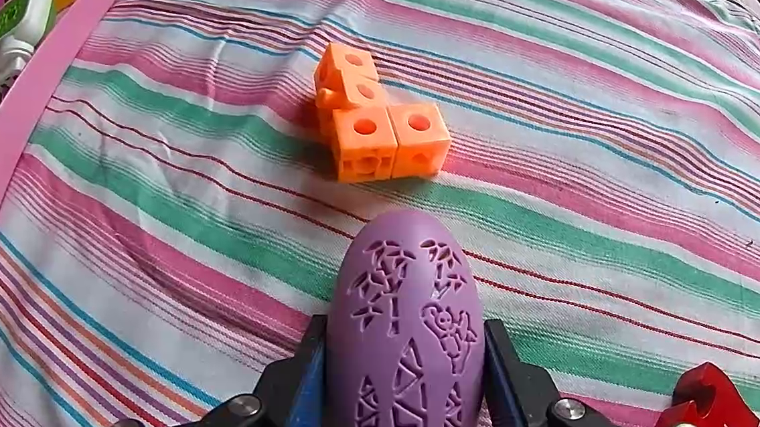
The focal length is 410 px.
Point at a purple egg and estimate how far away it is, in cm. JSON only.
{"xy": [405, 336], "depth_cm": 9.7}
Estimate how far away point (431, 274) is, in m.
0.107
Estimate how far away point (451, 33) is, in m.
0.205
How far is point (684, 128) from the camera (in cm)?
18.2
